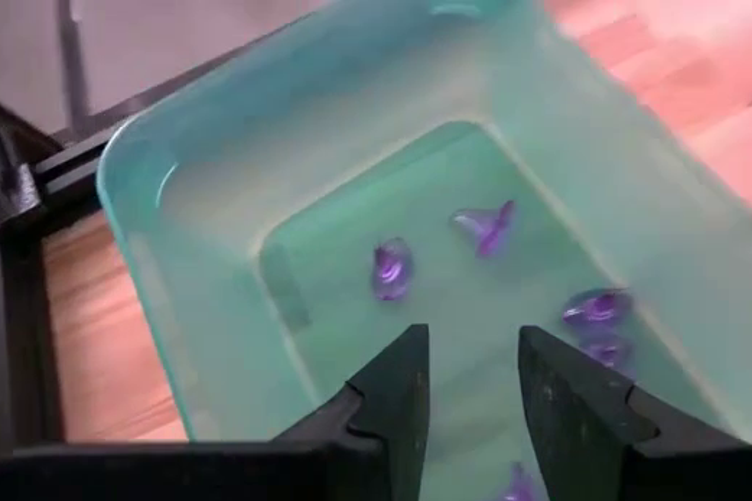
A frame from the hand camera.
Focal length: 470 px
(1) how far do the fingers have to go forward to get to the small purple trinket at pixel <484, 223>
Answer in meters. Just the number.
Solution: 0.073
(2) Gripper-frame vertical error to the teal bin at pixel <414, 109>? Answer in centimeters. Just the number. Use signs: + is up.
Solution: 5.0
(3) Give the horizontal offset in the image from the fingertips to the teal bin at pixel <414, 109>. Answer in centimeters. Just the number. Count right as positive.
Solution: -1.8
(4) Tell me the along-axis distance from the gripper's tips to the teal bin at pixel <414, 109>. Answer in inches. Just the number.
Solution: 4.1
